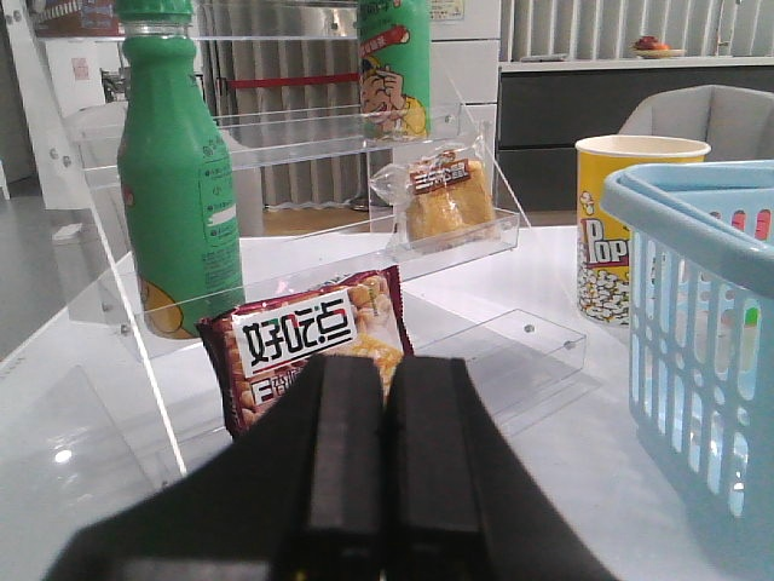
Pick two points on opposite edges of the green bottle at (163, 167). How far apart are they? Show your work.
Physical size ≈ 6.4 cm
Edge pixels: (119, 174), (230, 158)
Size in the image = √((230 - 119)² + (174 - 158)²) = 112 px
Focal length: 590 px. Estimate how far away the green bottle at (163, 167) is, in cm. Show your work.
Depth = focal length × physical size / size in the image = 590 × 6.4 / 112 = 33.7 cm
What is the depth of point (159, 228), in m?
0.353
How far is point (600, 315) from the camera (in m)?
0.614
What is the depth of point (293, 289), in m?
0.395
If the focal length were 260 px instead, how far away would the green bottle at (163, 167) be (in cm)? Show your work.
Depth = focal length × physical size / size in the image = 260 × 6.4 / 112 = 14.9 cm
